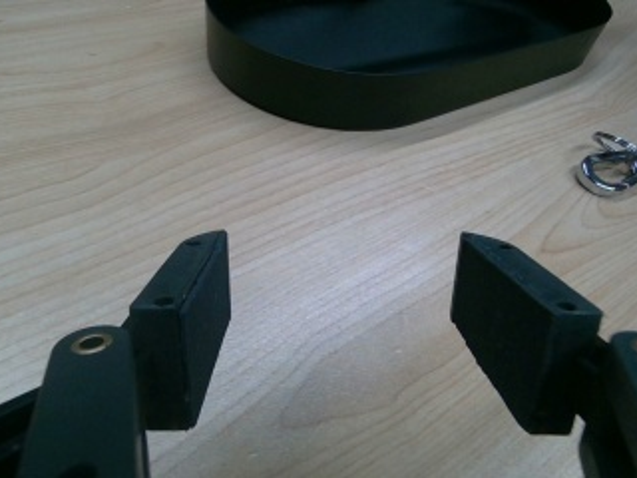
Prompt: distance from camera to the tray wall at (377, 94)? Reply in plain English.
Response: Along the camera's viewing axis, the tray wall at (377, 94) is 20.7cm out.

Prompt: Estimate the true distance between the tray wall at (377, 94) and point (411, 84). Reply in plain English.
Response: Measured point to point, the tray wall at (377, 94) and point (411, 84) are 1.8cm apart.

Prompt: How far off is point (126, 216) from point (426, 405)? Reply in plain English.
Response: The distance separating point (426, 405) and point (126, 216) is roughly 12.6cm.

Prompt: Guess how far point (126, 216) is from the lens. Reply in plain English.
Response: Along the camera's viewing axis, point (126, 216) is 16.3cm out.

